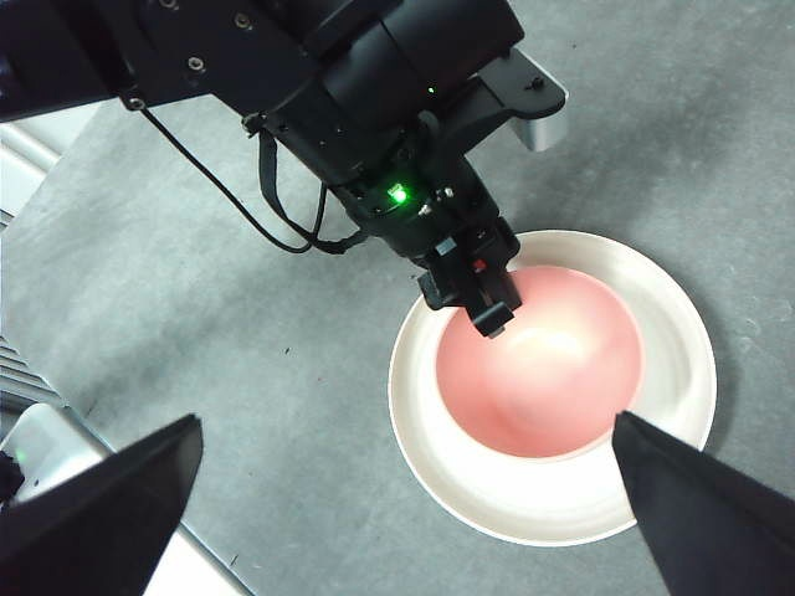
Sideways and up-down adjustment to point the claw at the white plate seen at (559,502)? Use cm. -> 9.0 cm right and 16.4 cm down, roughly.
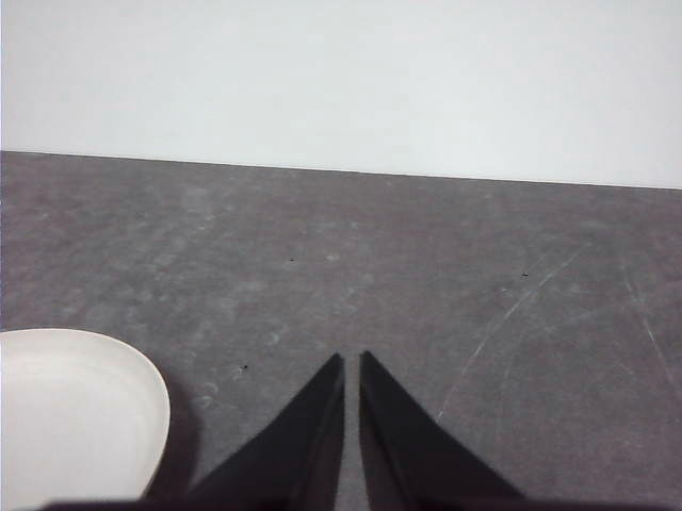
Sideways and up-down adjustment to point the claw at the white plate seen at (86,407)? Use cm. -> 15.9 cm left and 12.0 cm down, roughly.
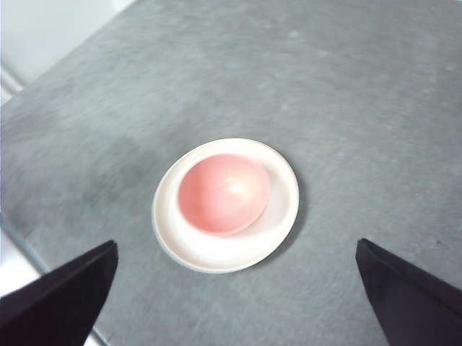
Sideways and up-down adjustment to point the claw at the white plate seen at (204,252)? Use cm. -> 4.2 cm left and 17.8 cm down, roughly.
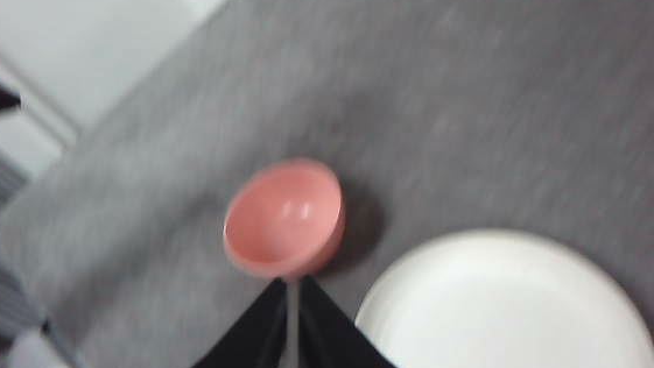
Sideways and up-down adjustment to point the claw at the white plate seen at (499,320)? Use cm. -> 15.9 cm right and 18.1 cm down, roughly.
